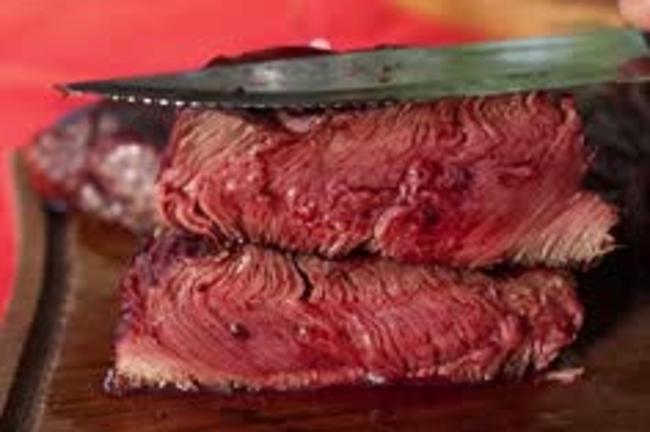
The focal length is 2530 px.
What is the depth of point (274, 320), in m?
0.475
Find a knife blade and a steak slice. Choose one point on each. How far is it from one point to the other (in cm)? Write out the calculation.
Knife blade: pixel (411, 72), depth ≈ 48.7 cm
Steak slice: pixel (326, 317), depth ≈ 47.6 cm
Difference in the image plane ≈ 4.9 cm
Depth difference = 48.7 - 47.6 = 1.1 cm
Straight-line distance = √(difference in the image plane² + depth difference²) = √(4.9² + 1.1²) = 5.0 cm
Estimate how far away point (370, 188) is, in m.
0.476
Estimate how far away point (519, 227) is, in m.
0.486
